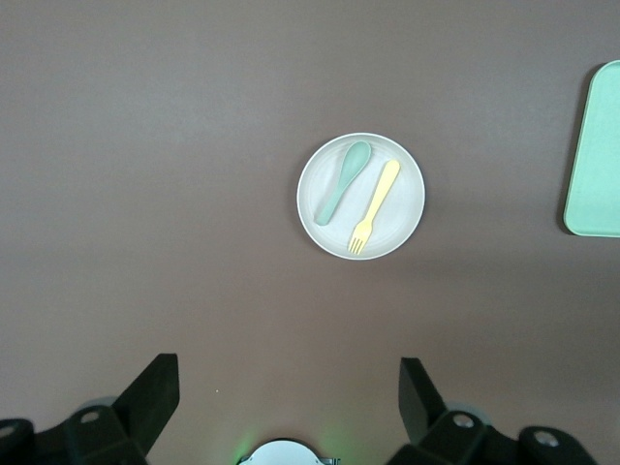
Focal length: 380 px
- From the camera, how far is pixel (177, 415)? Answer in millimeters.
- 701 mm
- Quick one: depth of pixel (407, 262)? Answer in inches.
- 24.8 in
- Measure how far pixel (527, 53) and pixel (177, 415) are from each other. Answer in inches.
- 33.5 in
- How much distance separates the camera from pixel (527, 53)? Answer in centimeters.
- 55.8 cm
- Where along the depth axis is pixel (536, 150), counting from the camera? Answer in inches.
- 23.2 in
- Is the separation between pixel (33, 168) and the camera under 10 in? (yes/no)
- No
